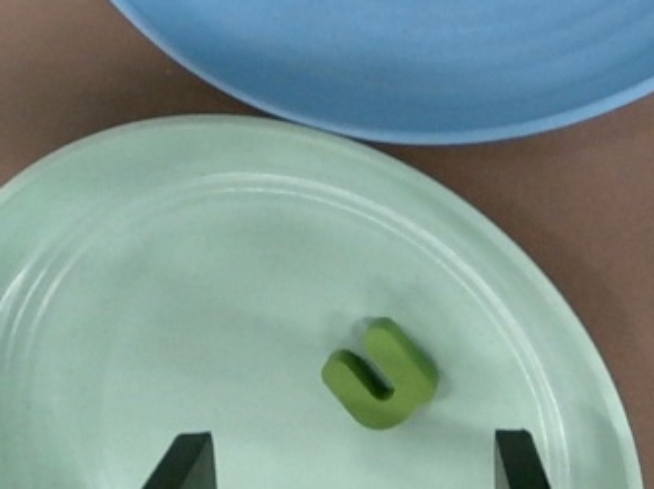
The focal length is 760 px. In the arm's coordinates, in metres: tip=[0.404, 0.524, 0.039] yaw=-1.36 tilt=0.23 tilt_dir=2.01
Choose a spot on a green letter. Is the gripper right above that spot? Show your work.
Green letter: pixel (402, 384)
Where the gripper would land: (389, 394)
Offset right in the image ≈ 0.004 m
Offset up in the image ≈ 0.003 m
Image right, in the arm's axes = (cos(yaw), sin(yaw)) = (cos(-1.36), sin(-1.36)) = (0.209, -0.978)
Image up, in the arm's axes = (-sin(yaw), cos(yaw)) = (0.978, 0.209)
Move = offset right * image right + offset up * image up = 0.004 * (0.209, -0.978) + 0.003 * (0.978, 0.209) = (0.004, -0.003) m
Goal = tip + move = (0.404, 0.524) + (0.004, -0.003) = (0.408, 0.521) m
Distance to move = sqrt(0.004^2 + (-0.003)^2) = 0.005 m
Lined up (within 0.02 m)? 0.005 < 0.02, so yes
